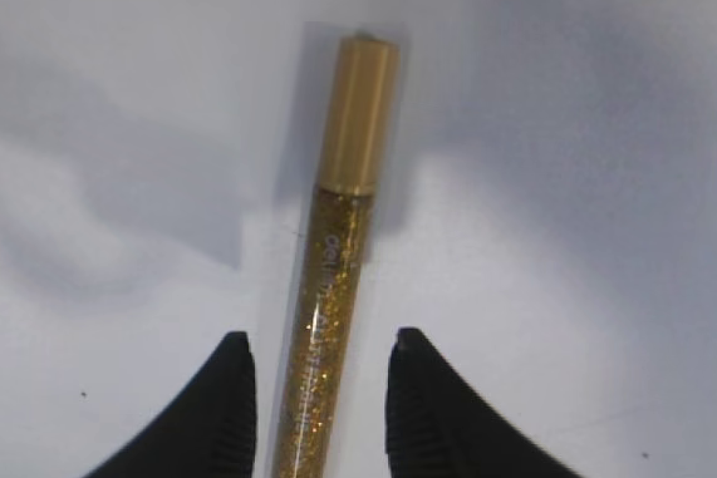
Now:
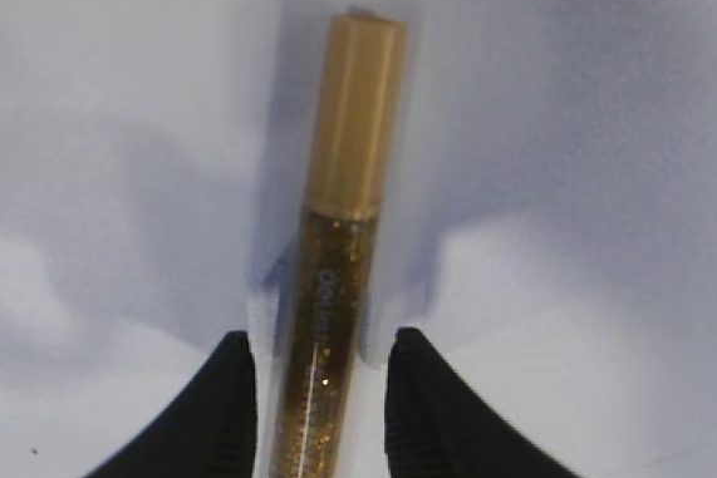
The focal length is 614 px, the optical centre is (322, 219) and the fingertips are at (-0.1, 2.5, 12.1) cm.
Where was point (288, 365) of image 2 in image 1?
[298, 314]
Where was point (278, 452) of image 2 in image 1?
[287, 392]
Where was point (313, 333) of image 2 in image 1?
[320, 287]
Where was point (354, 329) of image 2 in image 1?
[354, 286]
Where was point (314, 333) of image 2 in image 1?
[321, 287]
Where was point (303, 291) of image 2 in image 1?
[312, 253]
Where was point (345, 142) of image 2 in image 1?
[349, 135]
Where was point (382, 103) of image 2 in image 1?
[378, 104]
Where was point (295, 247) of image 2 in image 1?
[307, 216]
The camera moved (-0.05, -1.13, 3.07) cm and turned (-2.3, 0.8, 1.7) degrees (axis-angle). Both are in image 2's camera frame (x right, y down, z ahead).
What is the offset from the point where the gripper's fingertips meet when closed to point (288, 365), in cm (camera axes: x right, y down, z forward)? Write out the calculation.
In image 1: (298, 314)
Lens distortion: small
With the camera's turn undone = (298, 314) rotated by (2.3, -0.8, -1.7) degrees = (292, 290)
Parallax in y = 290 - 365 = -75 px
Pixels from centre = 290 - 219 = 71 px
Depth = (focal length * move down - pixels from centre * move ahead) / parallax = (614 * (-1.13) - 71 * 3.07) / (-75) = (-693.82 - 217.97) / (-75) = -911.79 / (-75) = 12.2 cm
Right of the camera = (x - centre x) * depth / focal length = (288 - 322) * 12.2 / 614 = -0.7 cm
Down from the camera = (y - centre y) * depth / focal length = (365 - 219) * 12.2 / 614 = 2.9 cm
Offset = (right, down, depth) - fingertips = (-0.7, 2.9, 12.2) - (-0.1, 2.5, 12.1) = (-0.6, 0.4, 0.1) cm
Between the fingers? yes
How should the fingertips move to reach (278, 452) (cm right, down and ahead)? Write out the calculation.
In image 1: (287, 392)
Lens distortion: small
With the camera's turn undone = (287, 392) rotated by (2.3, -0.8, -1.7) degrees = (284, 367)
Parallax in y = 367 - 452 = -85 px
Pixels from centre = 367 - 219 = 148 px
Depth = (focal length * move down - pixels from centre * move ahead) / parallax = (614 * (-1.13) - 148 * 3.07) / (-85) = (-693.82 - 454.36) / (-85) = -1148.18 / (-85) = 13.5 cm
Right of the camera = (x - centre x) * depth / focal length = (278 - 322) * 13.5 / 614 = -1.0 cm
Down from the camera = (y - centre y) * depth / focal length = (452 - 219) * 13.5 / 614 = 5.1 cm
Offset = (right, down, depth) - fingertips = (-1.0, 5.1, 13.5) - (-0.1, 2.5, 12.1) = (-0.9, 2.6, 1.4) cm
Between the fingers? no
